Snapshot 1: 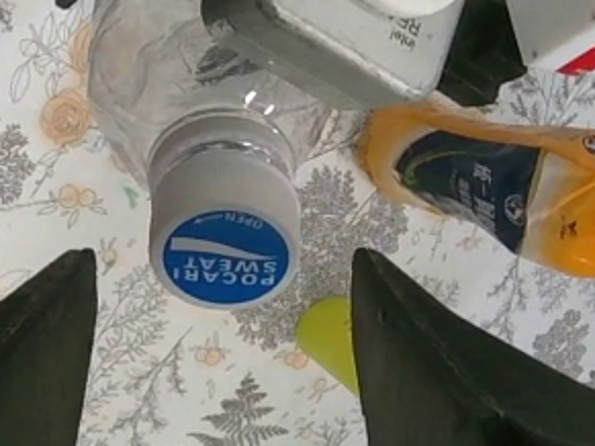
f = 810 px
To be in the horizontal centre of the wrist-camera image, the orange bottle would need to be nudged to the left.
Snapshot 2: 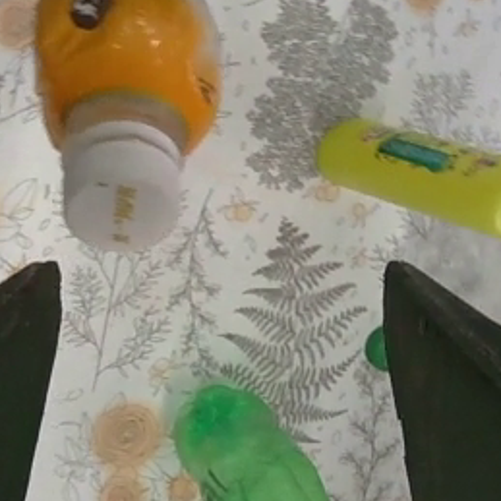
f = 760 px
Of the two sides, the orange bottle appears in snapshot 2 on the left.
